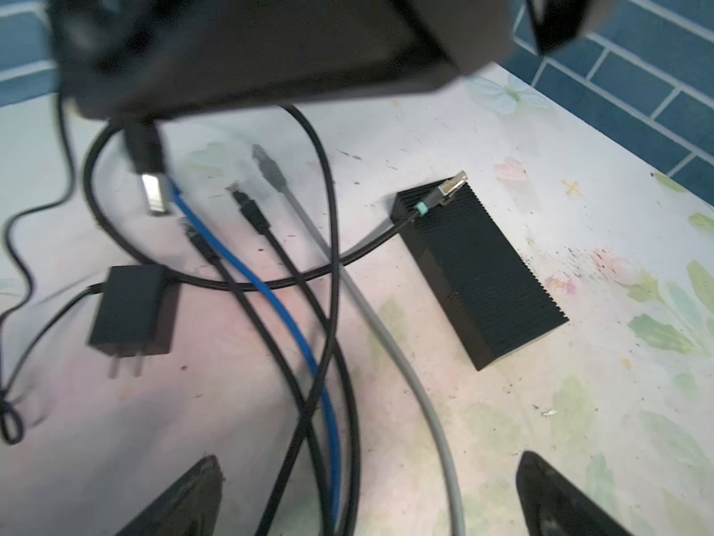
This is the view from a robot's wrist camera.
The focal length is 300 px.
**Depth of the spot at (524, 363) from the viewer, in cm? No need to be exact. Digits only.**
21

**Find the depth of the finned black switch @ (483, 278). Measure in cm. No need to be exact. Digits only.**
21

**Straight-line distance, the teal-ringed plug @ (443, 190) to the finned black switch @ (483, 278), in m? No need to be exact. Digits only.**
0.07

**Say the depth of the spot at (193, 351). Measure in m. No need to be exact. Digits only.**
0.20

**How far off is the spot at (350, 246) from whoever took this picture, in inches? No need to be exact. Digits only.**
10

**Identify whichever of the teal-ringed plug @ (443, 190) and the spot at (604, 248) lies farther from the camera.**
spot at (604, 248)

